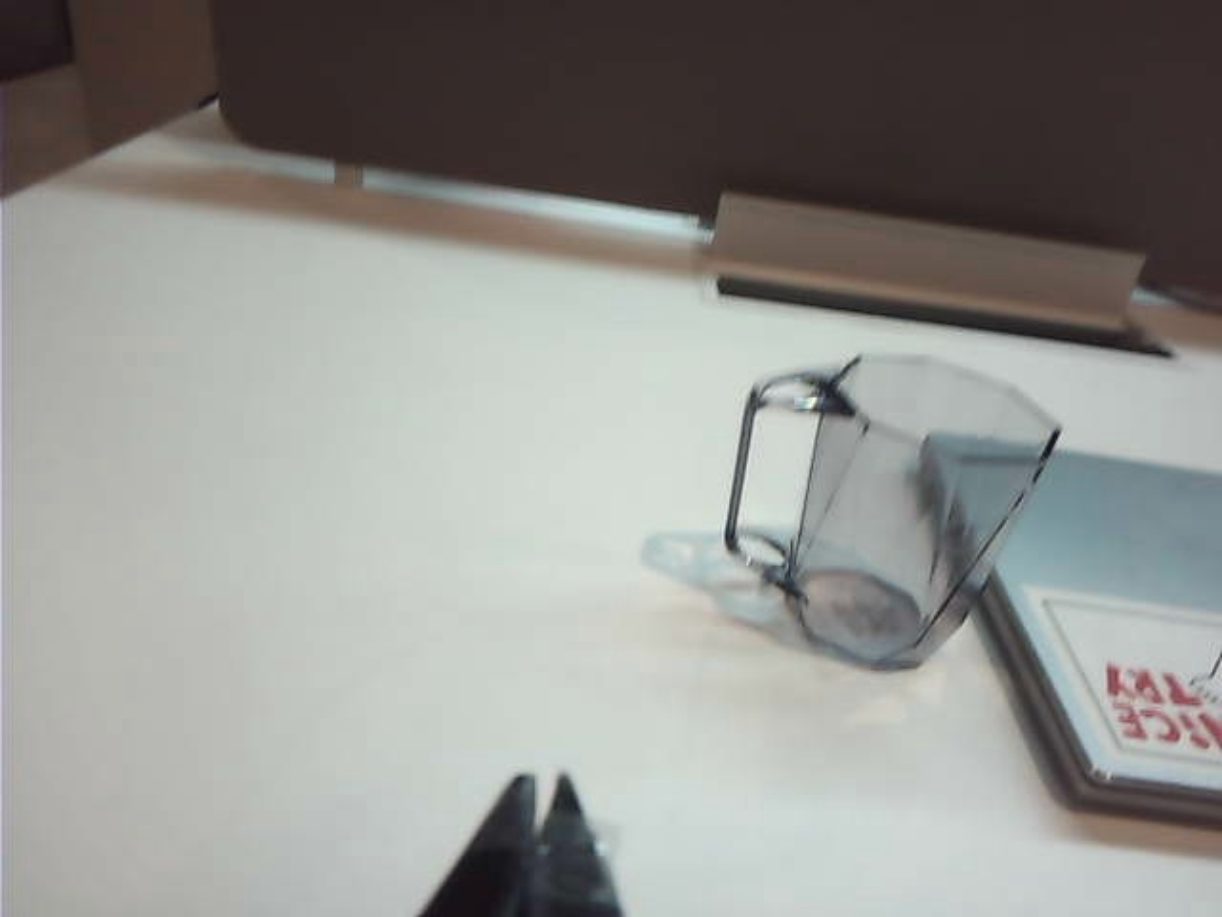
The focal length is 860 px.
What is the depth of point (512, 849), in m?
0.084
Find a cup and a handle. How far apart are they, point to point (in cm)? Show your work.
Cup: pixel (930, 449), depth ≈ 28.0 cm
Handle: pixel (825, 400), depth ≈ 31.3 cm
Difference across the image ≈ 3.2 cm
Depth difference = 31.3 - 28.0 = 3.3 cm
Distance = √(difference across the image² + depth difference²) = √(3.2² + 3.3²) = 4.6 cm
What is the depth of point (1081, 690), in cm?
31.6
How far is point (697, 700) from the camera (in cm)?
31.2
